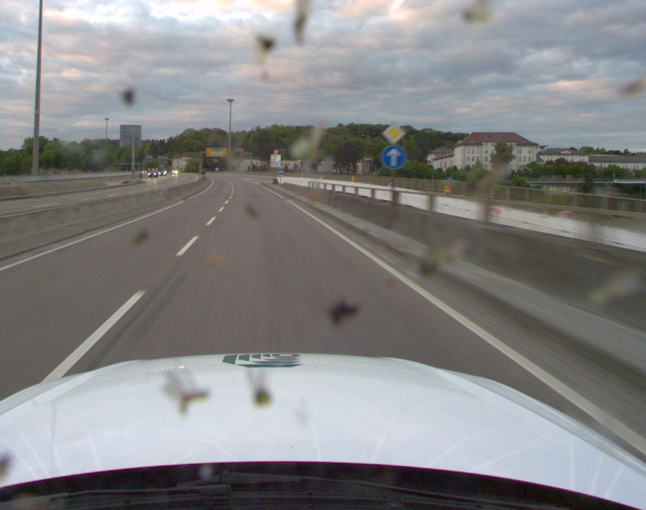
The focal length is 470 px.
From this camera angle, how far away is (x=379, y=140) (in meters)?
12.0

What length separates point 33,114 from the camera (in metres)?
59.8

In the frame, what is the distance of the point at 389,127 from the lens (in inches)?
467

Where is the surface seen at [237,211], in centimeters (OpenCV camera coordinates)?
(-387, -190, 2083)

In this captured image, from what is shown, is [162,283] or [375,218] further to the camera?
[375,218]

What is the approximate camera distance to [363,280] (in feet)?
24.0

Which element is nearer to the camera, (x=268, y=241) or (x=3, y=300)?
(x=3, y=300)

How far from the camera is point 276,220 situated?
53.8 feet

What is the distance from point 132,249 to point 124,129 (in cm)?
6004

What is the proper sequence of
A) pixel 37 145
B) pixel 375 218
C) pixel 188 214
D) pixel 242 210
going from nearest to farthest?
pixel 375 218 → pixel 188 214 → pixel 242 210 → pixel 37 145

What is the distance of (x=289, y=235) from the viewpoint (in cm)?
1229

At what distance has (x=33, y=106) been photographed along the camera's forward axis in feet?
196

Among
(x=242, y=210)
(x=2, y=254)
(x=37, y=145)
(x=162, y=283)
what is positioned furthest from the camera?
(x=37, y=145)

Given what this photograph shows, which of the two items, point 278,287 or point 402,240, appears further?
point 402,240

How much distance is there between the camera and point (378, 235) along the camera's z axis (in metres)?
11.0

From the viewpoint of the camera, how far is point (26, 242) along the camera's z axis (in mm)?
10062

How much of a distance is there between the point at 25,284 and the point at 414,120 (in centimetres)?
911

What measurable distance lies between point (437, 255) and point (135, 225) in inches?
406

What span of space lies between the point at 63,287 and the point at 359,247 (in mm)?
5957

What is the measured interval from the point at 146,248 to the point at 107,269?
2211mm

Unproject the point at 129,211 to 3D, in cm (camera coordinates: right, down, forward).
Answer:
(-822, -175, 1913)

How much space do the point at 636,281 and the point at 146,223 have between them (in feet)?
45.6

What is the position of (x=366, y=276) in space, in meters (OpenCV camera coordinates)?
(0.62, 0.30, 7.51)
